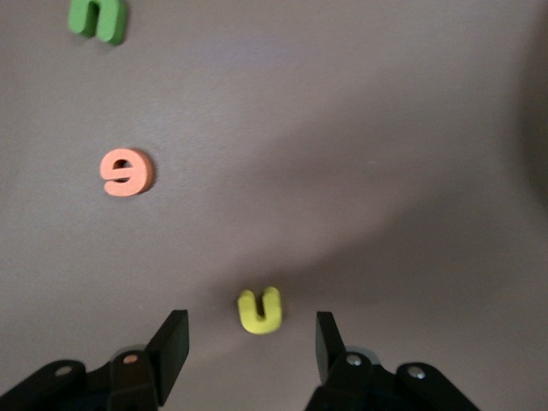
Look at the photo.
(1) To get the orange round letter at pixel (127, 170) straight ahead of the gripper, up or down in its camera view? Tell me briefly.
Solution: Up in the wrist-cam view.
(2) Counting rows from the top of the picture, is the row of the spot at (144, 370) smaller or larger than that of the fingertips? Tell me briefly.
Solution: The row number is larger for the spot at (144, 370).
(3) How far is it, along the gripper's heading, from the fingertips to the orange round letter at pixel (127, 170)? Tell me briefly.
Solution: It's 1.0 in.
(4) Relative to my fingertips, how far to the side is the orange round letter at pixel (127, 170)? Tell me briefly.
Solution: Around 2.8 in to the left.
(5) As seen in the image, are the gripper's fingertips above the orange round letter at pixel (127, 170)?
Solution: No.
